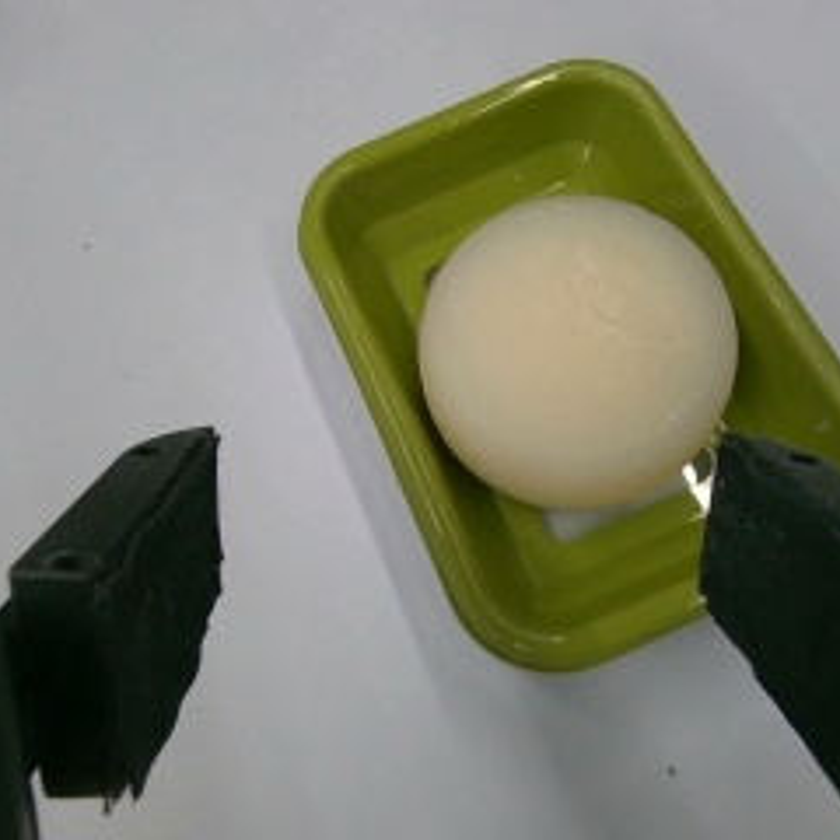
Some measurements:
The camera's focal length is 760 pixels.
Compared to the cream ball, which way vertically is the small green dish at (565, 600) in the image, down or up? Down
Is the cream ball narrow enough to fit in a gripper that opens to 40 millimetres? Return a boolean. False
